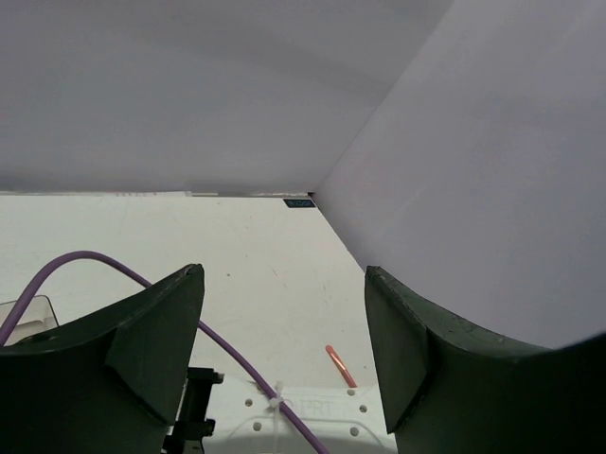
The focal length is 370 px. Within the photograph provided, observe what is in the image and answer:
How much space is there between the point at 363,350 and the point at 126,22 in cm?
71.2

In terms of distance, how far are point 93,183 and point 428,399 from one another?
76.0cm

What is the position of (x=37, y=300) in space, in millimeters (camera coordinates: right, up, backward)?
(-329, -89, -469)

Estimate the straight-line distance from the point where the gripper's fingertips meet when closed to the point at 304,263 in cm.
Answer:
72.3

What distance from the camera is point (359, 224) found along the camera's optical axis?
3.398 feet

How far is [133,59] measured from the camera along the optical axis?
571 mm

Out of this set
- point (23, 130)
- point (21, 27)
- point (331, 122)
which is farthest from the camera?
point (331, 122)

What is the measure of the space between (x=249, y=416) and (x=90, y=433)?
0.280 meters

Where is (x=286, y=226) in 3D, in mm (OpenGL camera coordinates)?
(-23, 10, -933)

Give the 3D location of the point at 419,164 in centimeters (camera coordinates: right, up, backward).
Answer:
(29.9, 16.1, -89.5)

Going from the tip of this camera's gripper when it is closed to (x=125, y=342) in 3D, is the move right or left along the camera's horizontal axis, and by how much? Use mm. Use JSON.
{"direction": "left", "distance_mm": 33}

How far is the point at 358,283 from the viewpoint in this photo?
3.021 ft

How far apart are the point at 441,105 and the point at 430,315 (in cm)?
86.9

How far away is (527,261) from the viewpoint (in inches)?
29.18

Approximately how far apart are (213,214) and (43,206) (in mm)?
319

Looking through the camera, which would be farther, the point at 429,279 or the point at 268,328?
the point at 429,279

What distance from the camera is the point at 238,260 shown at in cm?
76.9

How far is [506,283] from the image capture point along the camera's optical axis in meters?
0.773

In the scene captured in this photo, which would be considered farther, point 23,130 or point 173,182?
point 173,182

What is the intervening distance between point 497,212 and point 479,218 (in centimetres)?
3.9

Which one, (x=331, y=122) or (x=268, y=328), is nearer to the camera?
(x=268, y=328)

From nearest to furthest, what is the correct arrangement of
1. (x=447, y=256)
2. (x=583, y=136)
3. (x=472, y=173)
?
(x=583, y=136) → (x=472, y=173) → (x=447, y=256)

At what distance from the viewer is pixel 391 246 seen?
0.966 meters

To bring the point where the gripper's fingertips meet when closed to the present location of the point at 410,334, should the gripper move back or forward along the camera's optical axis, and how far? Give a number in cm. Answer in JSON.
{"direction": "back", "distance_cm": 6.2}

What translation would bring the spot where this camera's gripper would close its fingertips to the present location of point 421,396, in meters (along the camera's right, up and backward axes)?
(0.033, -0.019, 0.070)

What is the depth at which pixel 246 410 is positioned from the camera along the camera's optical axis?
327 mm

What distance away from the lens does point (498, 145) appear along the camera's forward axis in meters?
0.767
